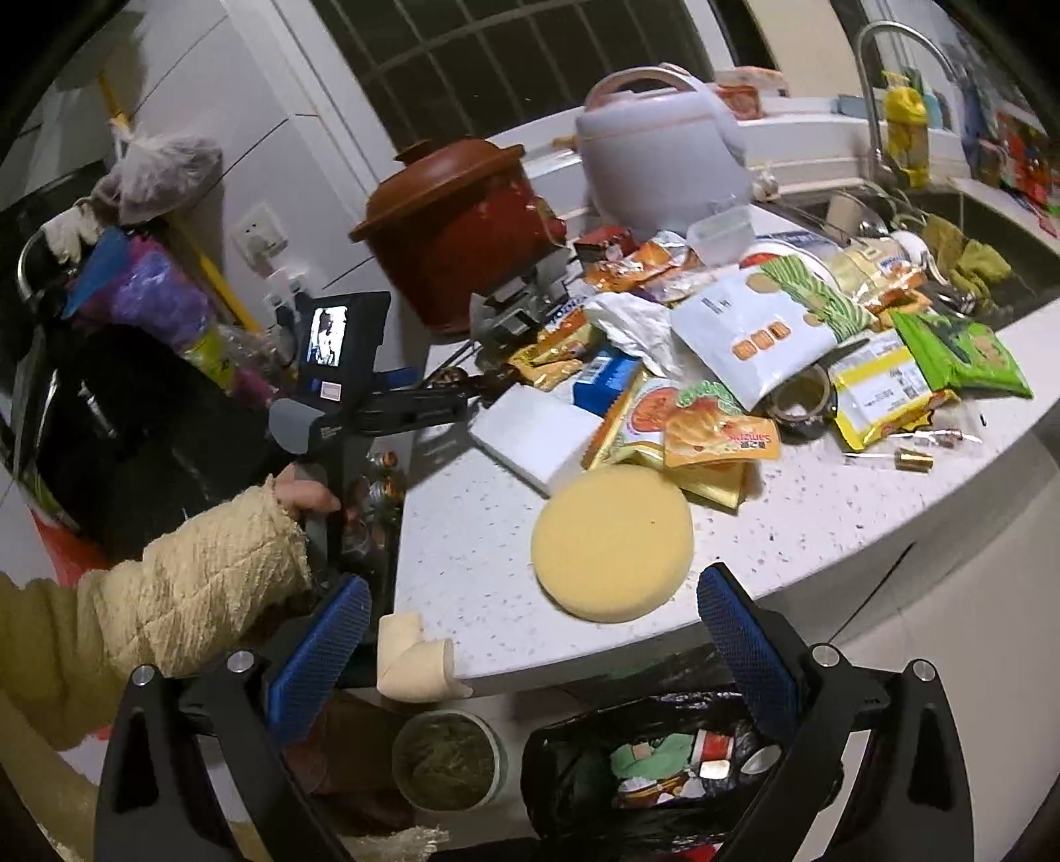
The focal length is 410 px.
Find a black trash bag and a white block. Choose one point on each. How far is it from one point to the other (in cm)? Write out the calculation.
Black trash bag: at (576, 789), depth ≈ 50.0 cm
White block: at (530, 435), depth ≈ 28.0 cm
Offset across the image ≈ 55.5 cm
Depth offset = 50.0 - 28.0 = 22.0 cm
Distance = sqrt(offset across the image^2 + depth offset^2) = sqrt(55.5^2 + 22.0^2) = 59.7 cm
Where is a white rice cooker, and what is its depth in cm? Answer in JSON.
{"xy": [655, 158], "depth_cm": 32.7}
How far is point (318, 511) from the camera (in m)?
0.275
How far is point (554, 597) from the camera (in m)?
0.203
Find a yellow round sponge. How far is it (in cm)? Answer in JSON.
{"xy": [612, 541], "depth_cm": 20.3}
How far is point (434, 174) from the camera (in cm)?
33.0
